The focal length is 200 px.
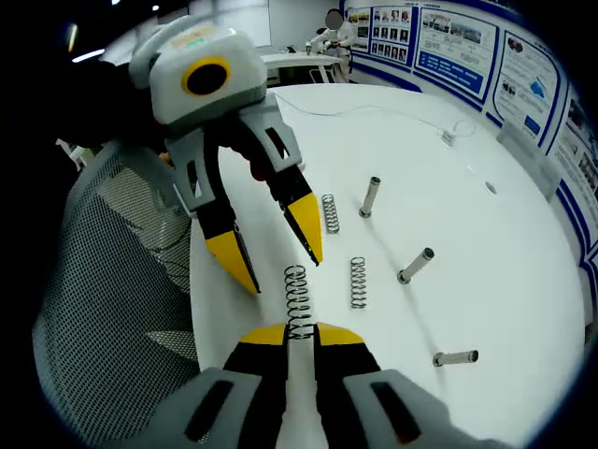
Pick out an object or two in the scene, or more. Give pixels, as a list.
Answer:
- steel spring (297,299)

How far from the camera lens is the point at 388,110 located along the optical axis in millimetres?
468

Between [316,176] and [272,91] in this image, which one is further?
[272,91]

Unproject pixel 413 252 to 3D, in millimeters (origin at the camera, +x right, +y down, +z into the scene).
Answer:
(134, 24, 211)

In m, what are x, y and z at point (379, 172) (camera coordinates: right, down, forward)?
(0.125, -0.096, 0.293)

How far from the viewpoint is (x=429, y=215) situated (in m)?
0.242

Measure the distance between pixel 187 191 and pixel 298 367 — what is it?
0.554 feet

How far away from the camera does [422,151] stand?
0.342 m

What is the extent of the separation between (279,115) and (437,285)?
23.5cm

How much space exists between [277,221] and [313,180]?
0.089 meters

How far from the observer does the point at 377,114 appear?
44.2 cm

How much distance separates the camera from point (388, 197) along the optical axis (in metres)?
0.260

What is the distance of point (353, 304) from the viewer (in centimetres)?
17.9

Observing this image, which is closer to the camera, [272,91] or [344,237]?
[344,237]

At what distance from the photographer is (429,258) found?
0.474 ft

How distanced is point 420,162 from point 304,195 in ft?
1.029

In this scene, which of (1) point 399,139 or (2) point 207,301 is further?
(1) point 399,139

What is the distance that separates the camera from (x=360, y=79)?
298.5 cm
